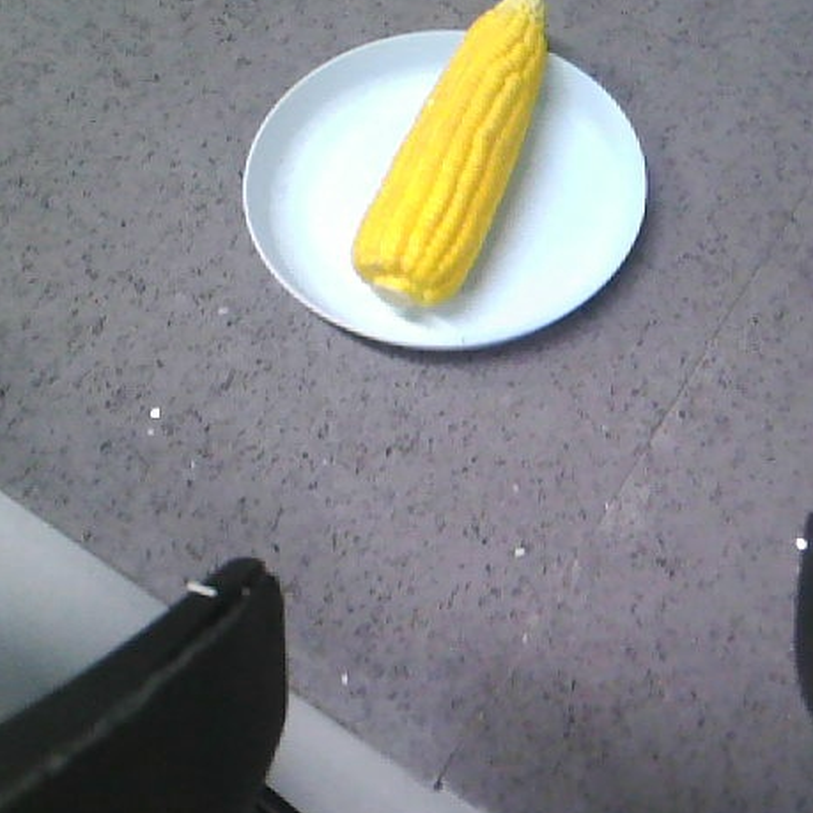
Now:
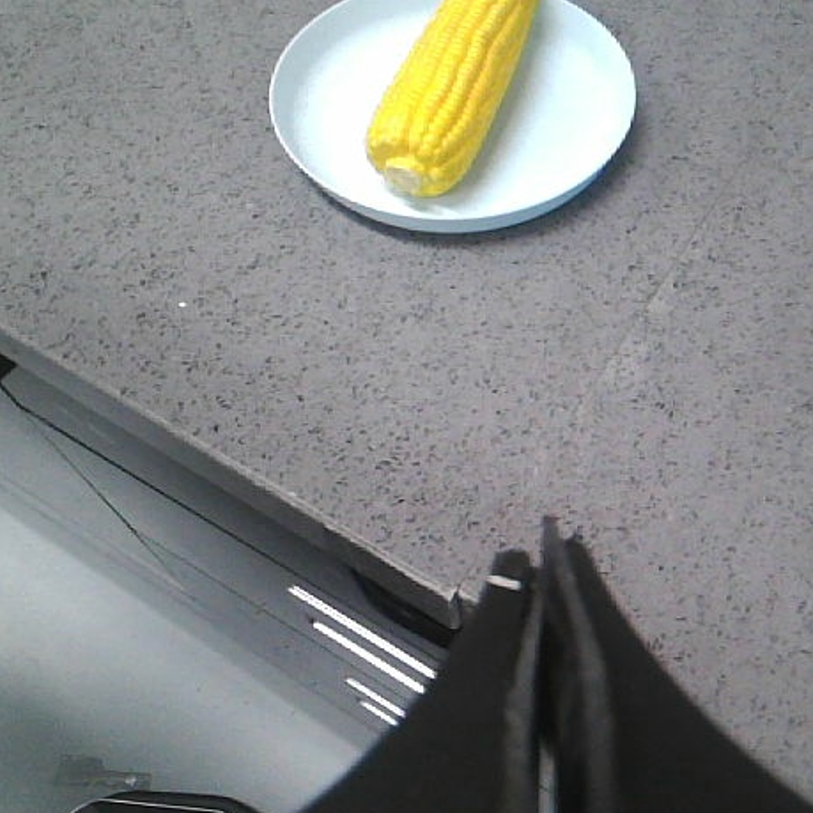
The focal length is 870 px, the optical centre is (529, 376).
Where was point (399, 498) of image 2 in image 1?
[379, 670]
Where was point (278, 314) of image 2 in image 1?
[254, 445]
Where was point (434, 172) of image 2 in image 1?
[428, 294]
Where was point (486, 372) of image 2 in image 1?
[475, 519]
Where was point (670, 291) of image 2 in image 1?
[676, 422]
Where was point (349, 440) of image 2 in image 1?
[327, 599]
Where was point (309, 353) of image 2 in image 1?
[286, 493]
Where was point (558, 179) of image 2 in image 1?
[560, 282]
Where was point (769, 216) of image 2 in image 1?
[786, 330]
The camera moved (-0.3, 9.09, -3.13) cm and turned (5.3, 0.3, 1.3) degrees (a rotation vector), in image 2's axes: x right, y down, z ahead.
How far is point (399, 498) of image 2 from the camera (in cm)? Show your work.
Match in image 1: (379, 670)
Lens distortion: small
Without the rotation = (379, 670) rotated by (-5.3, -0.3, -1.3) degrees = (377, 767)
Parallax in y = 767 - 498 = 269 px
Pixels from centre = 767 - 376 = 391 px
Depth = (focal length * move down - pixels from centre * move ahead) / parallax = (870 * 9.09 - 391 * (-3.13)) / 269 = (7908.3 - (-1223.83)) / 269 = 9132.13 / 269 = 33.9 cm
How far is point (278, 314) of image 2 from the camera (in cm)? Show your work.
Match in image 1: (254, 445)
Lens distortion: small
Without the rotation = (254, 445) rotated by (-5.3, -0.3, -1.3) degrees = (248, 533)
Parallax in y = 533 - 314 = 219 px
Pixels from centre = 533 - 376 = 157 px
Depth = (focal length * move down - pixels from centre * move ahead) / parallax = (870 * 9.09 - 157 * (-3.13)) / 219 = (7908.3 - (-491.41)) / 219 = 8399.71 / 219 = 38.4 cm
